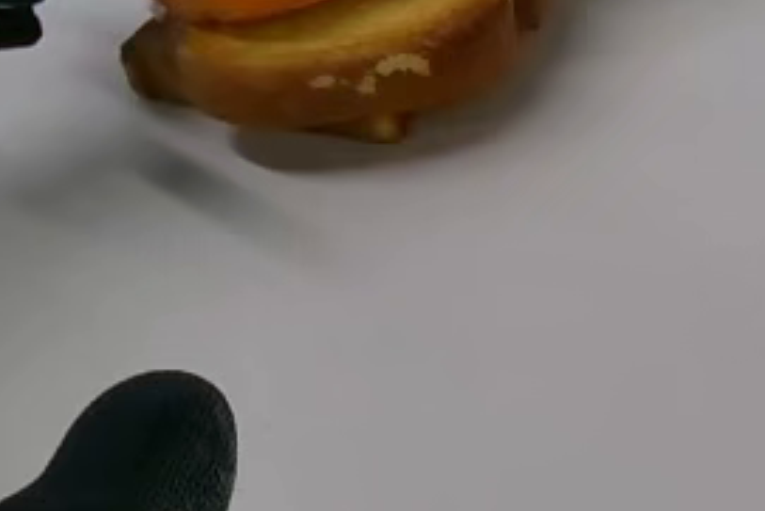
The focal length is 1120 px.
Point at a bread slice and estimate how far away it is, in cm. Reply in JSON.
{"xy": [374, 57], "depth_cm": 27.7}
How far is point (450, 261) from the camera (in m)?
0.274
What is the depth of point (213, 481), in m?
0.098
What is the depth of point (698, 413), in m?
0.225
